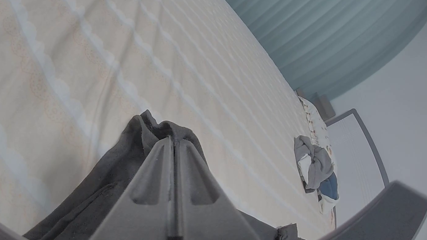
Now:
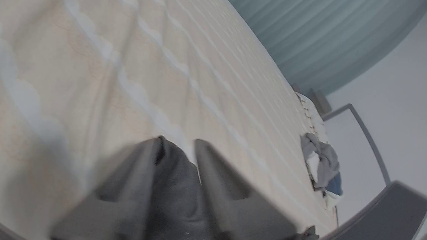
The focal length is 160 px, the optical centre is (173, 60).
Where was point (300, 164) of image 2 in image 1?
[291, 165]
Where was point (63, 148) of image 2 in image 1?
[81, 118]
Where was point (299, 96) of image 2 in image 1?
[302, 100]
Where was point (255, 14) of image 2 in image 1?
[258, 19]
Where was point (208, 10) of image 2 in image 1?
[203, 20]
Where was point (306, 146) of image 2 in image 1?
[299, 148]
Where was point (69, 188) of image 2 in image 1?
[82, 141]
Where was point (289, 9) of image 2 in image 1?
[291, 13]
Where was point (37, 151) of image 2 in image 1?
[67, 118]
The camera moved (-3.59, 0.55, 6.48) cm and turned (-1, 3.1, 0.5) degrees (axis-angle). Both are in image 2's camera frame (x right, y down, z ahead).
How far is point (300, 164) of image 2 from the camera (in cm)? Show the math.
In image 1: (291, 165)
Lens distortion: too large to triangulate
Estimated depth ≈ 36.1 cm
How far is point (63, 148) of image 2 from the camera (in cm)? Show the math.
In image 1: (81, 118)
Lens distortion: too large to triangulate
Estimated depth ≈ 7.5 cm
